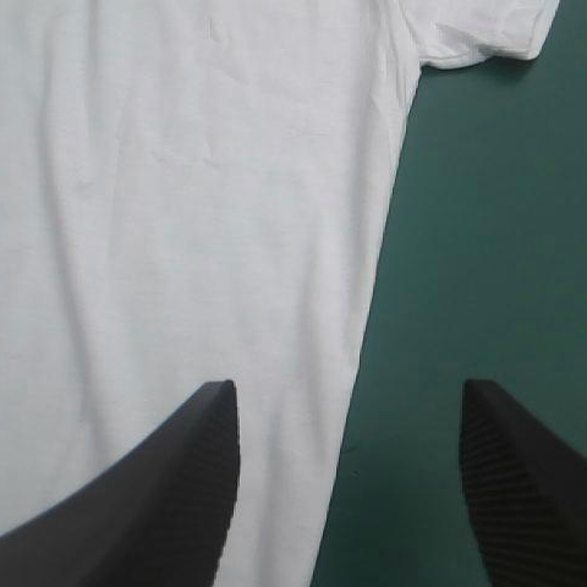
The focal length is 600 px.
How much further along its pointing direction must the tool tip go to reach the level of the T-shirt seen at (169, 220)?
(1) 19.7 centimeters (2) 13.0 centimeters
(1)
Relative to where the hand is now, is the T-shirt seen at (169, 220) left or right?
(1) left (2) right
(1)
